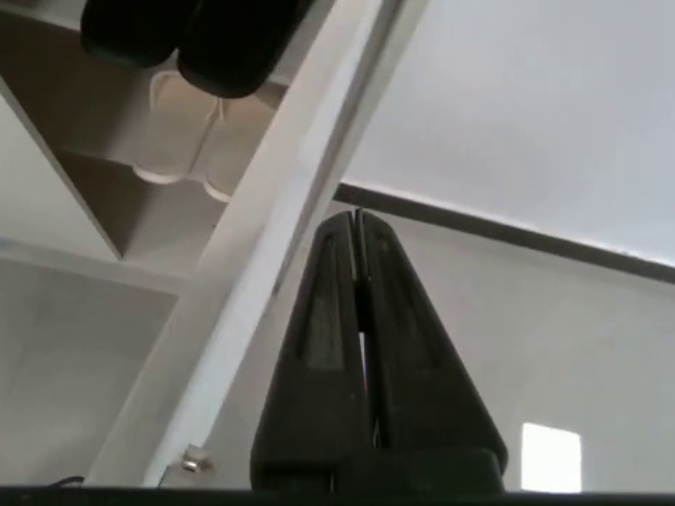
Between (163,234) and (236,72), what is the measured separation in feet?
1.598

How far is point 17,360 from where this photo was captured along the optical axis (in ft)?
2.585

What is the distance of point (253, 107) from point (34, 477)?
0.711 metres

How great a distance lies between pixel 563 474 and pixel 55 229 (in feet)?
3.381

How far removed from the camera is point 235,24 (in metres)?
0.377

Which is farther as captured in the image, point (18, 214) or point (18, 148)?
point (18, 214)

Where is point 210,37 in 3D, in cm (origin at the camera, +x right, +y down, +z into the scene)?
(-10.6, -17.8, 37.3)

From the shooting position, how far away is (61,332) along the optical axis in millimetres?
812

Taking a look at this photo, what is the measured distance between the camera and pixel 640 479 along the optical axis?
93.8 centimetres

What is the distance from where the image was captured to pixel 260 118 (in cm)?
60.3

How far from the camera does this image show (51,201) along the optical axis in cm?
60.7

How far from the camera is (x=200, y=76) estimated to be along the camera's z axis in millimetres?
371

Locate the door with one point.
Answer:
(281, 253)

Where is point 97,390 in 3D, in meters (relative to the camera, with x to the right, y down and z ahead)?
(-0.427, 0.243, 0.797)

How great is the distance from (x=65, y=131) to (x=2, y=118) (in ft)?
0.558

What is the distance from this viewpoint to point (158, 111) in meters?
0.588
